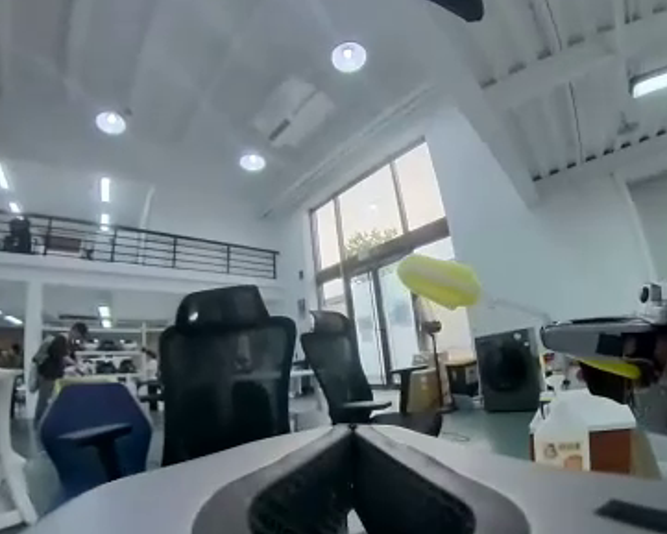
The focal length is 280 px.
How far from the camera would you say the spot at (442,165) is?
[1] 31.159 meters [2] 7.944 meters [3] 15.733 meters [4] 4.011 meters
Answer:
[4]
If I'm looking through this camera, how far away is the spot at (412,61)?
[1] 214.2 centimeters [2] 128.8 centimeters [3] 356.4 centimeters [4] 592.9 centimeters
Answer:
[3]
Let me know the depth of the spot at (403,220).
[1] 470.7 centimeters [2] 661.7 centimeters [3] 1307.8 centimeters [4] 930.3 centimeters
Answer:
[1]
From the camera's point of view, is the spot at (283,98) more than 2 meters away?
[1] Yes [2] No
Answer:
[1]
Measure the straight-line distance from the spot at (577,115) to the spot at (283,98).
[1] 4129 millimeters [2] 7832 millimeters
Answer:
[1]
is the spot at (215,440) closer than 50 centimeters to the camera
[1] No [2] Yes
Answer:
[1]
